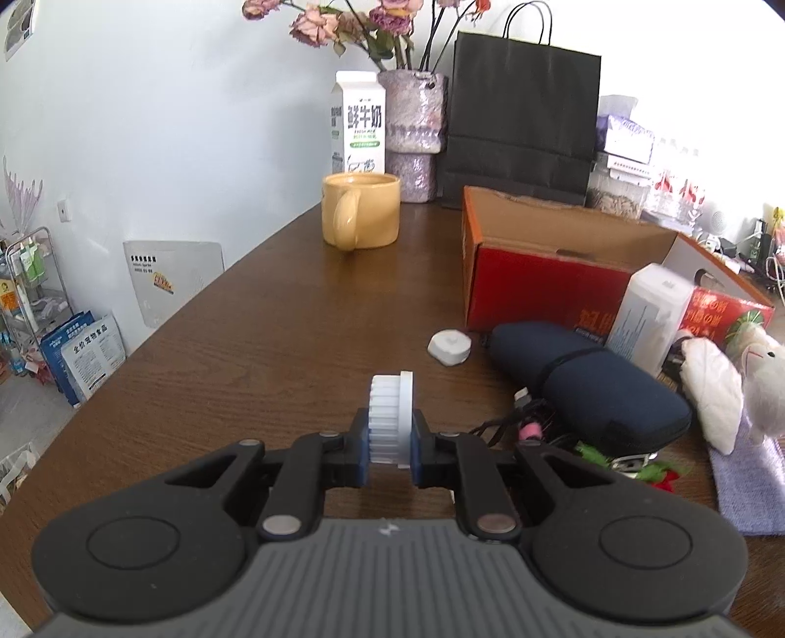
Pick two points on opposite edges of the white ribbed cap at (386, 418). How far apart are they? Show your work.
Actual size ≈ 1.5 cm
Edges: (368, 417), (411, 420)
Size in the image = √((411 - 368)² + (420 - 417)²) = 43 px
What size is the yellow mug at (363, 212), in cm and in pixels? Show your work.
Actual size ≈ 9.1 cm
Edges: (322, 212), (399, 212)
Size in the image = 399 - 322 = 77 px
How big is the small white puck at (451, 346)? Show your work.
Actual size ≈ 2.8 cm
Edges: (434, 334), (466, 358)
Size in the image = √((466 - 434)² + (358 - 334)²) = 40 px
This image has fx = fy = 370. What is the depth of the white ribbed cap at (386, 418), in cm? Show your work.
Depth = focal length × actual size / size in the image = 370 × 1.5 / 43 = 12.9 cm
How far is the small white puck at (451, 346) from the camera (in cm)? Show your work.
Depth = focal length × actual size / size in the image = 370 × 2.8 / 40 = 25.9 cm
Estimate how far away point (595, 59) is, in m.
0.405
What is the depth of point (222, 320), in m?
0.283
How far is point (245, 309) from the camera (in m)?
0.300
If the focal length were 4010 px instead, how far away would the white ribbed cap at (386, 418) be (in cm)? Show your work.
Depth = focal length × actual size / size in the image = 4010 × 1.5 / 43 = 139.9 cm
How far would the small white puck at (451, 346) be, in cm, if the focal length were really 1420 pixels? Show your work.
Depth = focal length × actual size / size in the image = 1420 × 2.8 / 40 = 99.4 cm
